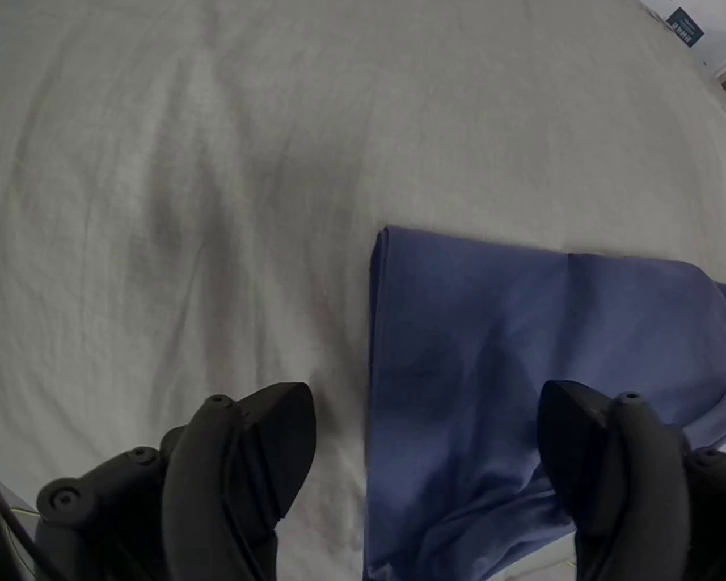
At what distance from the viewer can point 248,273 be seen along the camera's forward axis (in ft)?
0.400

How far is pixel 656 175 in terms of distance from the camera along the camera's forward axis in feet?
0.644

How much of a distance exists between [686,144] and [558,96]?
27.2cm

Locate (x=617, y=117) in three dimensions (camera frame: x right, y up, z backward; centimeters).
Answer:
(22.9, 15.4, -19.8)

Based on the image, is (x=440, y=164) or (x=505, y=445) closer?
(x=505, y=445)

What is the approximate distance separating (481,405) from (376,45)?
20.4 centimetres

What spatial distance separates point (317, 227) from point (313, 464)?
0.093 meters

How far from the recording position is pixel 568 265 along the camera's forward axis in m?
0.142

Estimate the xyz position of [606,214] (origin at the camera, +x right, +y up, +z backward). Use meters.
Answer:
(0.160, 0.047, -0.167)

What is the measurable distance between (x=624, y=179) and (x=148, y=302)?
12.13 inches

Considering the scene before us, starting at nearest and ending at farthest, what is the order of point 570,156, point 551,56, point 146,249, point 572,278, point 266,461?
1. point 266,461
2. point 146,249
3. point 572,278
4. point 570,156
5. point 551,56

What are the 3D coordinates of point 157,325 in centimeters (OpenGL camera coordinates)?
(-8.1, -1.6, -11.2)

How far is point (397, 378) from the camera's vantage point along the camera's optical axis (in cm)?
12.4

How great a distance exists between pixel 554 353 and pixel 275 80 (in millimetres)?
194

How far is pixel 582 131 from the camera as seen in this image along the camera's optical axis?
179 mm

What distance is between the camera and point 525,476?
0.121m

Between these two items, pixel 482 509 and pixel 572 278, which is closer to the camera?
pixel 482 509

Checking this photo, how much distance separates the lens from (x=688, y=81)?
1.045 feet

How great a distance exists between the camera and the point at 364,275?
131 millimetres

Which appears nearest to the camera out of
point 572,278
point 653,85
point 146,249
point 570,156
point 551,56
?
point 146,249

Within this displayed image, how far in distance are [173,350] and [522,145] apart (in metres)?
0.208

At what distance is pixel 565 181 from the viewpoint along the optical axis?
16.4 cm
